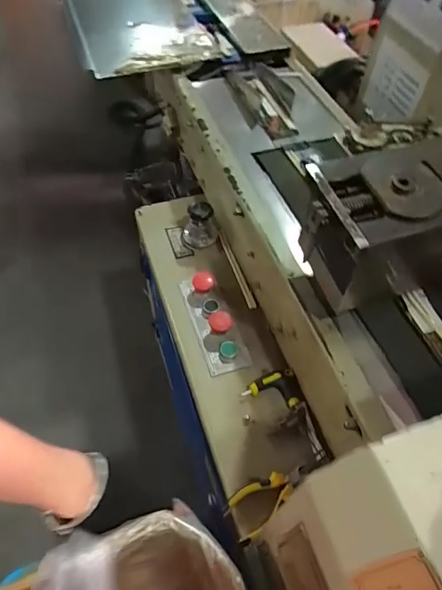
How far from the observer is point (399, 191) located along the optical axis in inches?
18.06

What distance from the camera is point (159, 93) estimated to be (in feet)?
4.179

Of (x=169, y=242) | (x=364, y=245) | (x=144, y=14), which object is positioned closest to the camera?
(x=364, y=245)

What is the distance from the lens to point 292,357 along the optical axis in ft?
2.082

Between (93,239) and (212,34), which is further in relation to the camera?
(93,239)

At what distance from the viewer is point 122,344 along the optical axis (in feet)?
6.785

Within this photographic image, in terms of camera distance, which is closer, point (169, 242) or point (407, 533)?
point (407, 533)

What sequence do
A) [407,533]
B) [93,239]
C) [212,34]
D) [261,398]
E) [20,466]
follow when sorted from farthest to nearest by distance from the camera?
[93,239], [212,34], [261,398], [20,466], [407,533]

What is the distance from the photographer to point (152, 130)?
237.3cm

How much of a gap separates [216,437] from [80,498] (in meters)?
0.285

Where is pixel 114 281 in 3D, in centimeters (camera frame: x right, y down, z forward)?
(-51.2, -6.3, 204.5)

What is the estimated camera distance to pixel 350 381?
52.5 centimetres

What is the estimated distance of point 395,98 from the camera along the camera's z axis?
946 mm

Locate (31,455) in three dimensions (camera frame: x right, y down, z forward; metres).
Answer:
(-0.154, 0.130, 0.345)

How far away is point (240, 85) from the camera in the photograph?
98.6 centimetres

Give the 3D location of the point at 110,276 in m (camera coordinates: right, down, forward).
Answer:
(-0.529, -0.090, 2.042)

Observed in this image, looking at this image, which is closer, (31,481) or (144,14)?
(31,481)

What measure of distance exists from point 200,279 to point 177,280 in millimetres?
52

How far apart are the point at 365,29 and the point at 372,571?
2.181m

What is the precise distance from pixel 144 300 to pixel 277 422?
1469 millimetres

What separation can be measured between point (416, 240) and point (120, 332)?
1772 millimetres

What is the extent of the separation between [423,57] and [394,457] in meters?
0.954

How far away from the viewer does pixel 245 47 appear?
3.822 feet
